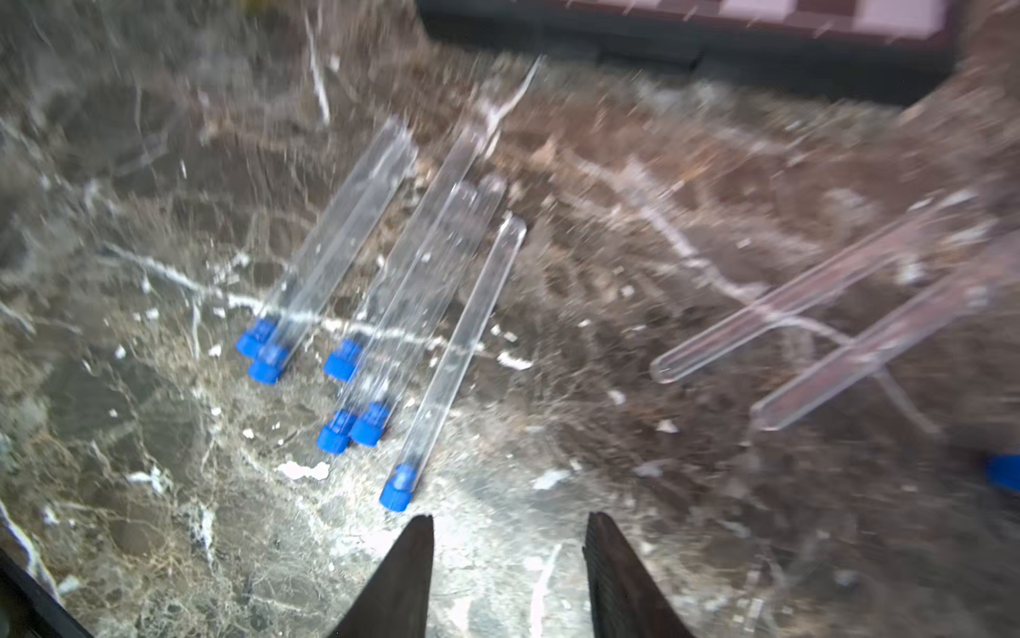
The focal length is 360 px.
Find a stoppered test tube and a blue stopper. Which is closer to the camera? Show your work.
Stoppered test tube: at (327, 253), depth ≈ 22.4 cm
Blue stopper: at (366, 433), depth ≈ 19.3 cm
Compare the depths: 19.3 < 22.4
Answer: blue stopper
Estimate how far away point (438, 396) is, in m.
0.203
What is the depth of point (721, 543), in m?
0.176
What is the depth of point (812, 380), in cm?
18.1
